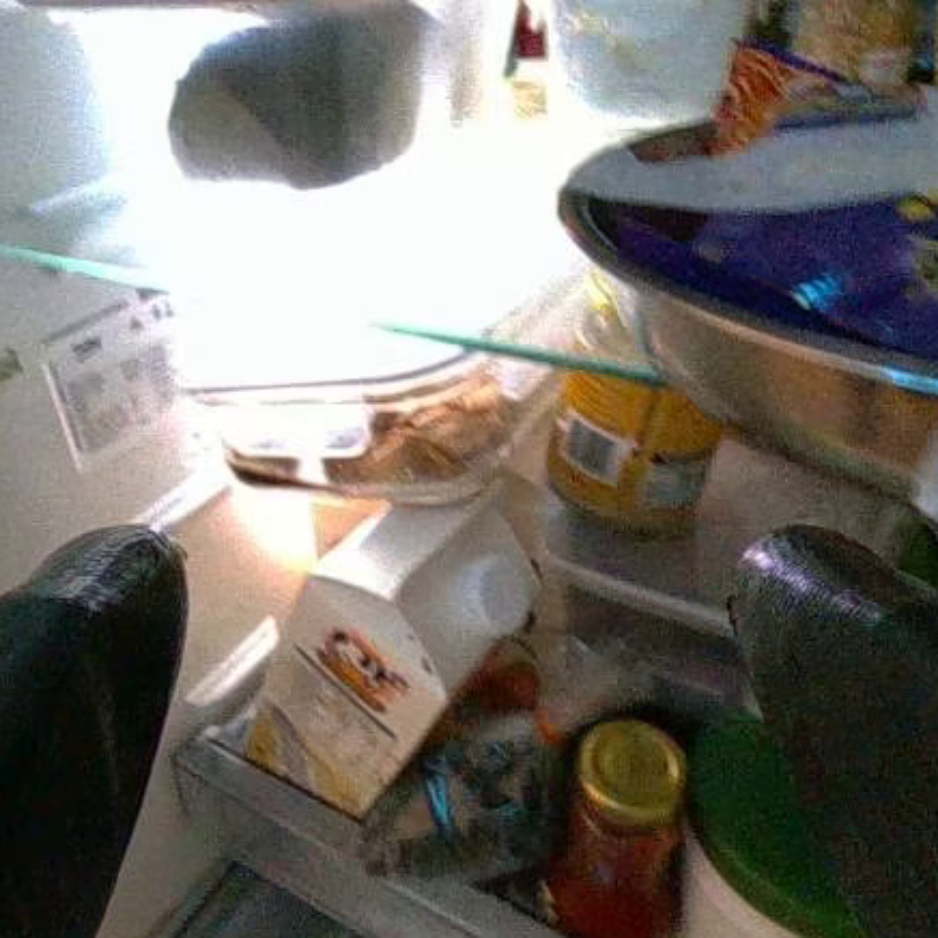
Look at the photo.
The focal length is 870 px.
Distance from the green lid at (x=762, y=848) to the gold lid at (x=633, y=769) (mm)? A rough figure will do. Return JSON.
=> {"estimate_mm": 47}
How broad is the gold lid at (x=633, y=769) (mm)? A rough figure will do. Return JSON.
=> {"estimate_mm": 36}
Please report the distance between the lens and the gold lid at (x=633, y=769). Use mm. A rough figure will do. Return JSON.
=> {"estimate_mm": 299}
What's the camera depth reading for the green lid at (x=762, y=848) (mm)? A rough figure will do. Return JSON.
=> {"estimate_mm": 284}
